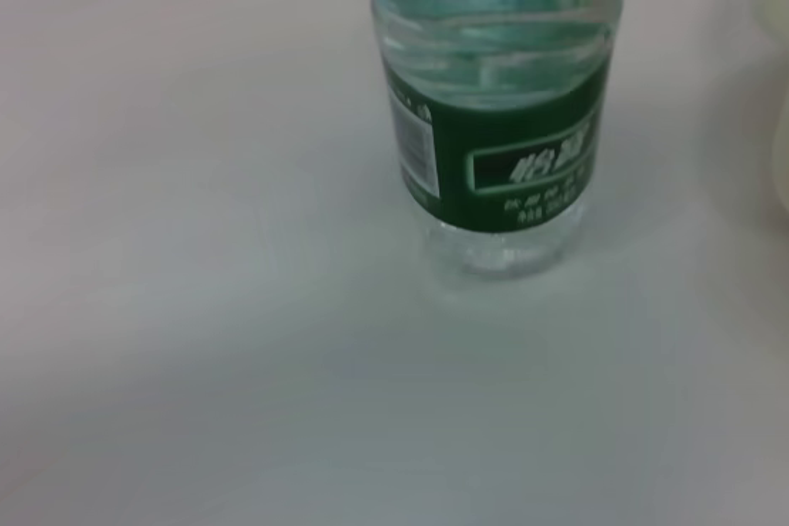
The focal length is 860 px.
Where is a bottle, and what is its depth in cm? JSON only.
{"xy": [498, 81], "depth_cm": 19.8}
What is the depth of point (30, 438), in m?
0.261
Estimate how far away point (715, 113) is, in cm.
30.1
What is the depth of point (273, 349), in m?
0.270
